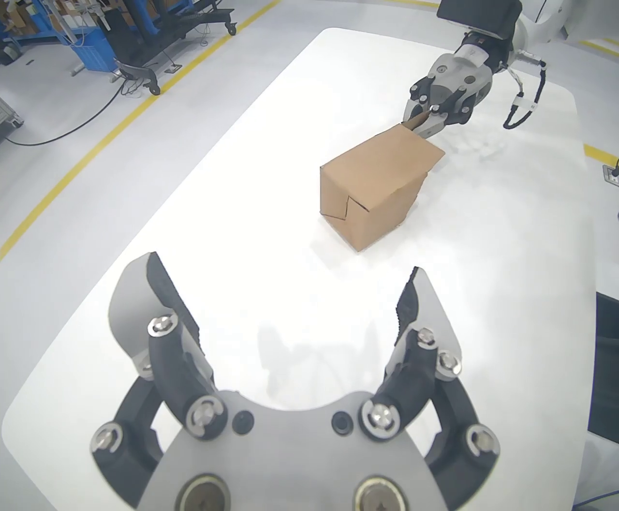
Input: How much is the distance from the carton at 377,189 to point 460,55? Roughly is fine.
Output: 23 cm.
Input: How much is the distance from point 80,159 to point 65,157? Roughly is fine.
Output: 16 cm.
Input: How much is the distance from point 169,15 to point 447,163? Roughly is fine.
Output: 281 cm.
Input: How much is the distance from point 189,93 to point 174,401? Roughly is fine.
Output: 215 cm.
Input: Which of these is closer to the viewer: point 460,55 or the carton at 377,189?
Output: The carton at 377,189.
Input: How far away from the viewer does point 174,401 sit? Roughly is fine.
Output: 6 cm.
